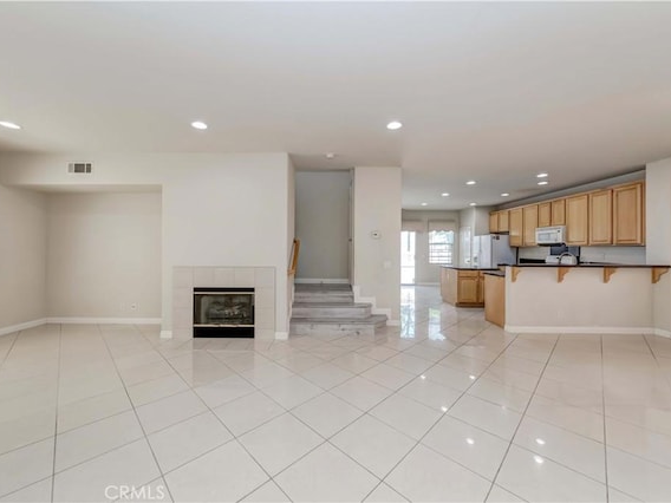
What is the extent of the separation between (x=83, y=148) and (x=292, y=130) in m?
3.03

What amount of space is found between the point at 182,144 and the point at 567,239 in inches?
285

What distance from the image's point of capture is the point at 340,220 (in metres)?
6.43

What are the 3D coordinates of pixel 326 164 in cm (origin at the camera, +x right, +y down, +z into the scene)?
(-16, -144, 476)

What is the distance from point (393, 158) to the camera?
4.44m

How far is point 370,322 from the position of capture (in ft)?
14.8

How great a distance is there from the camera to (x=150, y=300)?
4812 mm

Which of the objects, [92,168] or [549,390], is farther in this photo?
[92,168]

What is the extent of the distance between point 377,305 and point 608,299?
365cm

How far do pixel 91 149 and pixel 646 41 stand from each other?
5814 millimetres

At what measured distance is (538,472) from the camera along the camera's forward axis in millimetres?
1690

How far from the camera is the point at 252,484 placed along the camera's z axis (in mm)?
1563

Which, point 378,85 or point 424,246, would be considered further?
point 424,246

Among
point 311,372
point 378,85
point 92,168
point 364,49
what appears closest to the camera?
point 364,49

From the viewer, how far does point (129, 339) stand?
4.05 meters

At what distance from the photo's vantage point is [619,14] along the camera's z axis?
5.60 feet

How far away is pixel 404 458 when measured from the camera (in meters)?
1.78

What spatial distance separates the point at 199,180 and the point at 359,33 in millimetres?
3185

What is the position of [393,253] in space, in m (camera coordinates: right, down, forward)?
(1.00, 0.03, 4.97)

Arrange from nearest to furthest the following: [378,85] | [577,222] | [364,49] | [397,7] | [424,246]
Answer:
[397,7]
[364,49]
[378,85]
[577,222]
[424,246]

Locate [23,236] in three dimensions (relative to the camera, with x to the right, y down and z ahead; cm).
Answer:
(-486, -23, 433)

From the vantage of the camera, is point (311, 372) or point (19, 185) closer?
point (311, 372)

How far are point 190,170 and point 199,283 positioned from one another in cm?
167
